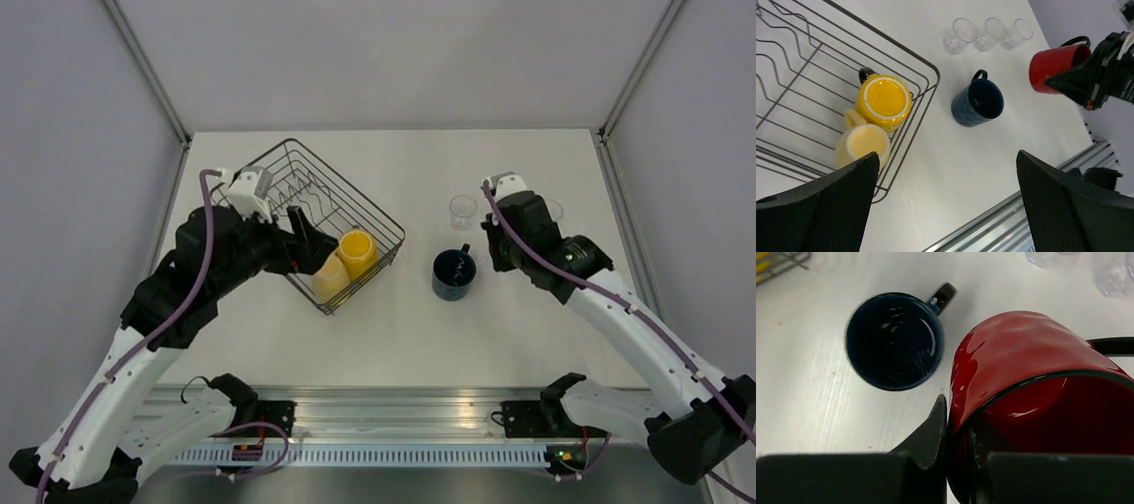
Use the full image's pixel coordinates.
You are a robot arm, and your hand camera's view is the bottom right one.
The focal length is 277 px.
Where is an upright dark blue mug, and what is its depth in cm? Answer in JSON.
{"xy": [894, 340], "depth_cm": 32.4}
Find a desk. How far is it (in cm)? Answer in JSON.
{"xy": [807, 403], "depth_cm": 32.5}
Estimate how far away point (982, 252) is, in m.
0.335
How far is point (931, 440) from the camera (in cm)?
8.7
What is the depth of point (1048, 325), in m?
0.138
